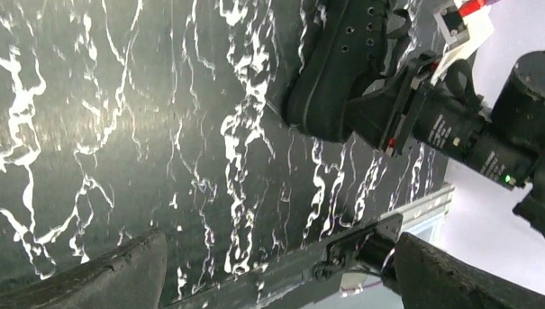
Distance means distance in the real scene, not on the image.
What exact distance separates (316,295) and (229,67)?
1.391ft

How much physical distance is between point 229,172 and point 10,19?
240mm

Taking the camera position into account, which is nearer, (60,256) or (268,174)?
(60,256)

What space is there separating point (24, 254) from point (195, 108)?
0.651ft

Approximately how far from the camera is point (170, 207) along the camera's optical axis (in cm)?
41.1

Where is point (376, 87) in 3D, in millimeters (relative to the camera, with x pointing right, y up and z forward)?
(119, 76, 447)

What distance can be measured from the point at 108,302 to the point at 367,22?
409 mm

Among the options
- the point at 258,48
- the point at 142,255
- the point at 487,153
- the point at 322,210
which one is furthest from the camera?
the point at 322,210

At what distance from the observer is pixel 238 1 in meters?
0.38

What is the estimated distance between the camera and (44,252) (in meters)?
0.34

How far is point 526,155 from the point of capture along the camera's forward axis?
12.54 inches

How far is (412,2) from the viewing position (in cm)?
54.8

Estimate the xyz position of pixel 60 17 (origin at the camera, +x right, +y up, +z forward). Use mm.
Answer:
(-157, 101, 299)

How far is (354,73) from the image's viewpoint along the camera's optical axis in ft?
1.43

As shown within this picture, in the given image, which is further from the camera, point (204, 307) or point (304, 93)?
point (204, 307)

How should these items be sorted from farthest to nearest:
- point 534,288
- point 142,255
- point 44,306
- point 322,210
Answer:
point 534,288 → point 322,210 → point 142,255 → point 44,306

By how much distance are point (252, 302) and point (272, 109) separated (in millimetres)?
281

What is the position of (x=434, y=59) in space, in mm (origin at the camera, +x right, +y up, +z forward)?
(154, 89, 369)

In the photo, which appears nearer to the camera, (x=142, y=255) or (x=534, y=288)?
(x=142, y=255)

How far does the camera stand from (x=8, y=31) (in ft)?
0.93

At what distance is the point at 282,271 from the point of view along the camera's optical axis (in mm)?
566

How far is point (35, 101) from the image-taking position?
305mm

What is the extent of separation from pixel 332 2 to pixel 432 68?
0.14 metres
